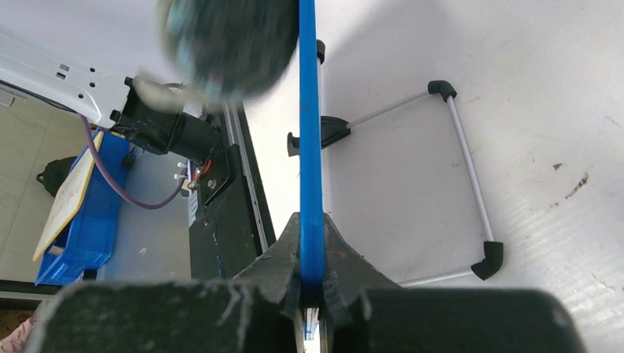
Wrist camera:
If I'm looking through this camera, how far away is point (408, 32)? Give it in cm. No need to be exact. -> 32 centimetres
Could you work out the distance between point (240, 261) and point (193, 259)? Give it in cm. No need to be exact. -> 11 centimetres
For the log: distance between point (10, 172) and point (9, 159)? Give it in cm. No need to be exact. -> 8 centimetres
